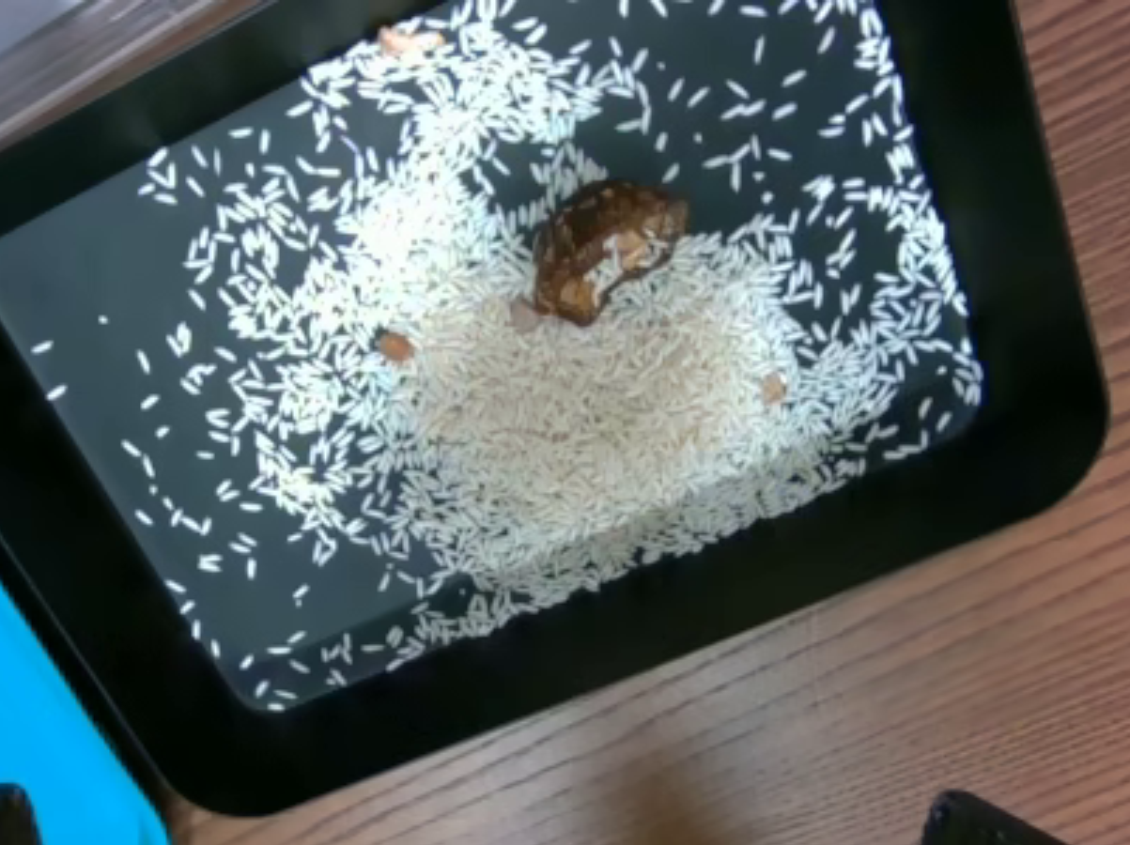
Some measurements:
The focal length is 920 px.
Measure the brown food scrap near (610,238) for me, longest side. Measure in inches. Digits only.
1.6

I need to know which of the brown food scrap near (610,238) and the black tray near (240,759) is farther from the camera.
black tray

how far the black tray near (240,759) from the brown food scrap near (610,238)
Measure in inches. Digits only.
7.5

